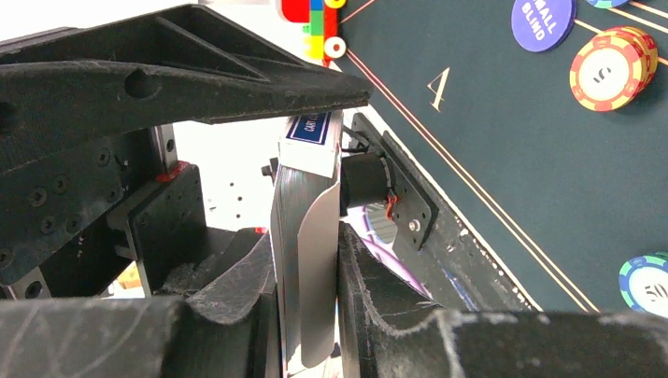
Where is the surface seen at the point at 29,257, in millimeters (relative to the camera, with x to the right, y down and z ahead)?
(-88, 20, 113)

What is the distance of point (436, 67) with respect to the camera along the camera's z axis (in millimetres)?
387

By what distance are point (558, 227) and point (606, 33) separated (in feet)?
0.43

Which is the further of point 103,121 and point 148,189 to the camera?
point 148,189

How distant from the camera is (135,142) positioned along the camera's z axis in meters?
0.16

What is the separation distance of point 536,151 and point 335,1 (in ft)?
1.16

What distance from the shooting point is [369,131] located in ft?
1.73

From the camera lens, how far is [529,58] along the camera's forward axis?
28.7 cm

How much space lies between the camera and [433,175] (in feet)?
1.39

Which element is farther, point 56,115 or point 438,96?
point 438,96

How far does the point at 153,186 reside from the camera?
0.567 ft

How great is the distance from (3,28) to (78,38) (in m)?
0.56

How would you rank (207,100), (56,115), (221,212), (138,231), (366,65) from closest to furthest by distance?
(56,115)
(207,100)
(138,231)
(221,212)
(366,65)

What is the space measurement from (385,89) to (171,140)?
0.34m

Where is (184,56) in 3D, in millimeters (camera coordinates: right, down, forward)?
(-51, -45, 136)

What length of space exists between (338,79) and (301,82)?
17 millimetres

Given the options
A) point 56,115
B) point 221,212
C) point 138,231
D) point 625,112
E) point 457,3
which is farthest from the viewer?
point 221,212

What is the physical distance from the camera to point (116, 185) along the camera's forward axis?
0.471ft

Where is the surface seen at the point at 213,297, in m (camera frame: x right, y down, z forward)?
(-0.024, 0.022, 0.080)

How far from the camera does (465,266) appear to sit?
1.313 ft

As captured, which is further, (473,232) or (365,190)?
(365,190)

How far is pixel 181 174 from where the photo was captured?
0.604ft

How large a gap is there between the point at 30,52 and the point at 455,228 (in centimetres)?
37.2
